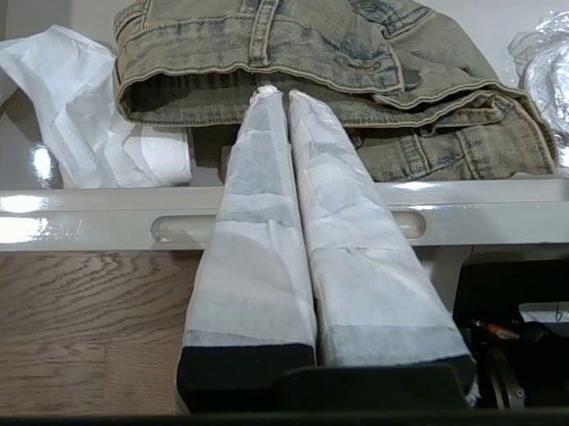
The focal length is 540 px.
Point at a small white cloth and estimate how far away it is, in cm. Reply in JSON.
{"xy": [116, 154], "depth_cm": 40.0}
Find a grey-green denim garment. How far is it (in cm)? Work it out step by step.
Pixel: (289, 22)
Endpoints: (119, 13), (537, 114)
Span in pixels = √((537 - 119)² + (114 - 13)²) = 430 px
Actual span ≈ 27.8 cm
Distance = focal length × actual span / span in pixels = 540 × 27.8 / 430 = 34.9 cm
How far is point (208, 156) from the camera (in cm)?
42.9
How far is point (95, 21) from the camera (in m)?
0.50
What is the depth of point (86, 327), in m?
0.83
